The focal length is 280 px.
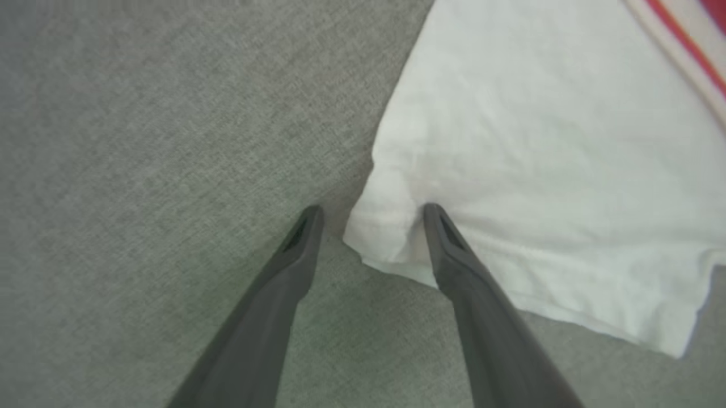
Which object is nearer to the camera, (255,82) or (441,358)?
(255,82)

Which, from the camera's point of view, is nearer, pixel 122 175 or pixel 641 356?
pixel 122 175

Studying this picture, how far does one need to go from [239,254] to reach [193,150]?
3.7cm

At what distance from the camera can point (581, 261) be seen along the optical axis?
0.342 feet

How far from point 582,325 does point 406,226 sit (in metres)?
0.084

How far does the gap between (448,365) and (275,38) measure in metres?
0.131

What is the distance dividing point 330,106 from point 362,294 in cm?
6.5

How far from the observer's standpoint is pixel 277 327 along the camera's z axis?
0.068 m

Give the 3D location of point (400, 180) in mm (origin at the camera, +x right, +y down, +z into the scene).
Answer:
(13, -5, 94)

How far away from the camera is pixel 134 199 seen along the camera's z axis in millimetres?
91

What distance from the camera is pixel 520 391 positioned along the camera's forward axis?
50mm

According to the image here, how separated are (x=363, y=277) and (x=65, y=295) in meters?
0.114

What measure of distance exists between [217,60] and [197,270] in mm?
70

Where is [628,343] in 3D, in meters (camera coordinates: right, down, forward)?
(0.110, 0.061, 0.108)

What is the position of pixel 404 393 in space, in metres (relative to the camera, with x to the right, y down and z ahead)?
(0.017, 0.081, 0.111)

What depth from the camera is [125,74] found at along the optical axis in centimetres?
8.3

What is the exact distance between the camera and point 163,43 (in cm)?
8.1

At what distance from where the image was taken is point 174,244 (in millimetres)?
94

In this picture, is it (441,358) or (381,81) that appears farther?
(441,358)

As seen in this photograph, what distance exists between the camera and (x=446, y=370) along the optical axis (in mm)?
108

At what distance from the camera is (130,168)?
89 millimetres
